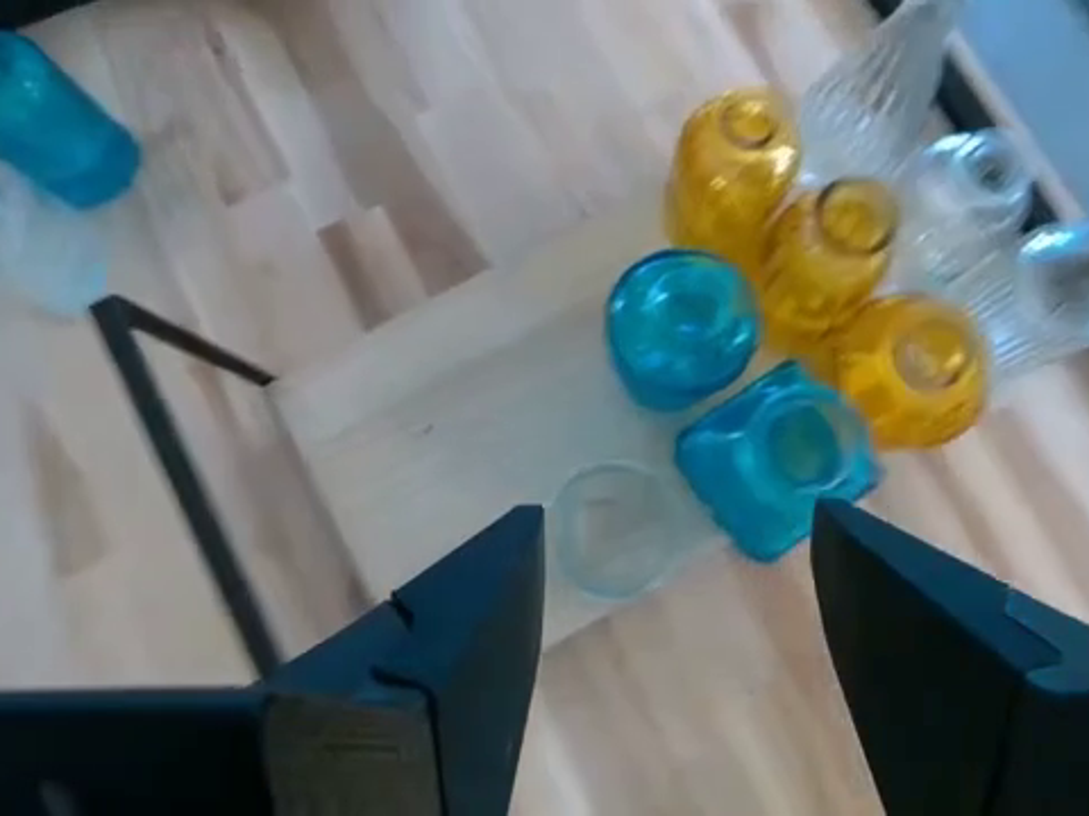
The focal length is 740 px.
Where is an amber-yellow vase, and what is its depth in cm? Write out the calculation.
Position in the image: (906, 361)
Edges: (863, 311), (965, 429)
Span in pixels = sqrt((965 - 863)**2 + (429 - 311)**2) = 156 px
Physical span ~ 6.8 cm
Depth = focal length * physical span / span in pixels = 740 * 6.8 / 156 = 32.3 cm
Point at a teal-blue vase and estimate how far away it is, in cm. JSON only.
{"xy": [3, 98], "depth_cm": 37.9}
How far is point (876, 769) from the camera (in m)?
0.09
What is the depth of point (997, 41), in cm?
50.0
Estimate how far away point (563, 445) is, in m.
0.40
